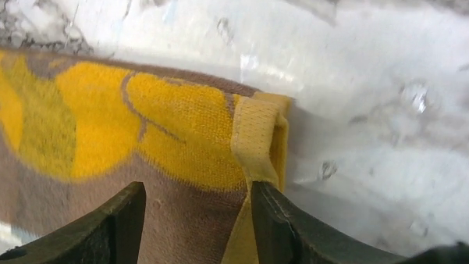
Relative to the gripper, how far over to the left or right is the yellow-and-brown towel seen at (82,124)? Left: 6.7 centimeters
Tell me the along-axis distance from the gripper's tips to the yellow-and-brown towel. 5.1 centimeters
